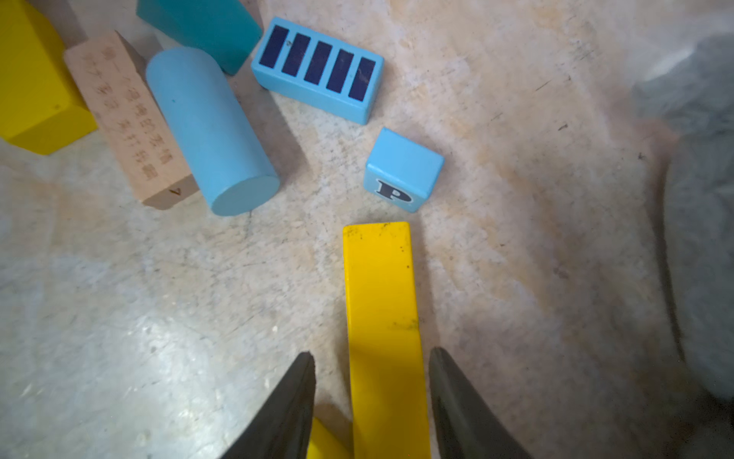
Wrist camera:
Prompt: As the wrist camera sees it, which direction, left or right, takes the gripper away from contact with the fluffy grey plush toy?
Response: Left

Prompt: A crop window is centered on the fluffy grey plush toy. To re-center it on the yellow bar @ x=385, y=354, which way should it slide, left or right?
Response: Left

